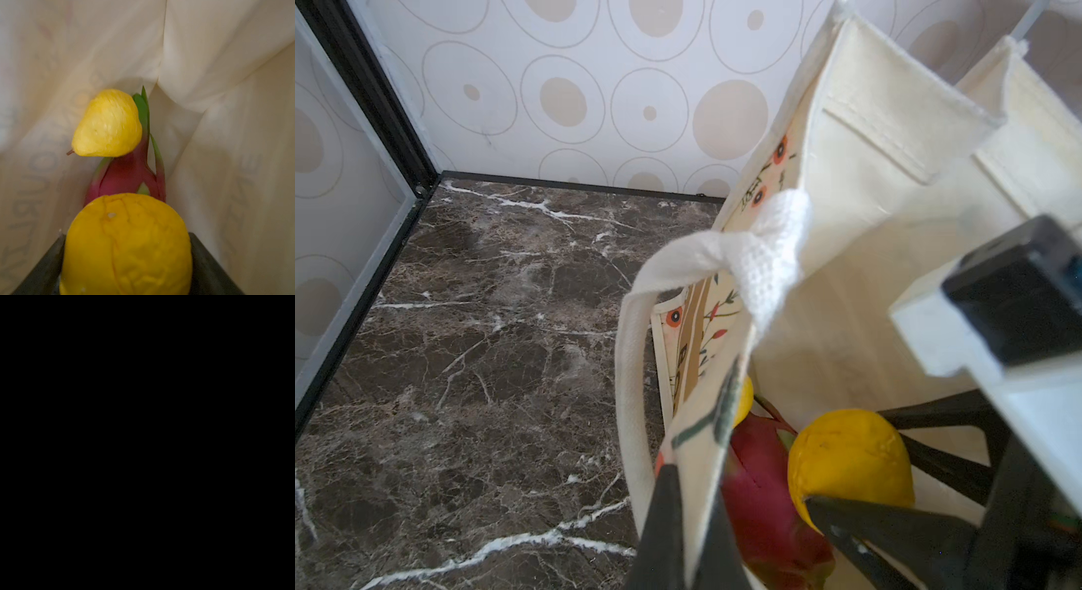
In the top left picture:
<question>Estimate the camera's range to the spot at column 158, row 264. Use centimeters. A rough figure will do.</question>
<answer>7</answer>
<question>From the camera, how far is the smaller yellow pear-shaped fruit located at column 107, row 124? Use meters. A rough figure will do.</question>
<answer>0.12</answer>
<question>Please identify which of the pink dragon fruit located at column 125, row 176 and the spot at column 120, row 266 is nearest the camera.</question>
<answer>spot at column 120, row 266</answer>
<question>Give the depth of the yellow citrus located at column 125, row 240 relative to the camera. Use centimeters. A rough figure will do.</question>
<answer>7</answer>
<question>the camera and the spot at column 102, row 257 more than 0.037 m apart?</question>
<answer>Yes.</answer>
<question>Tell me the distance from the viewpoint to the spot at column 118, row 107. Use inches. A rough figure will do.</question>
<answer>5</answer>
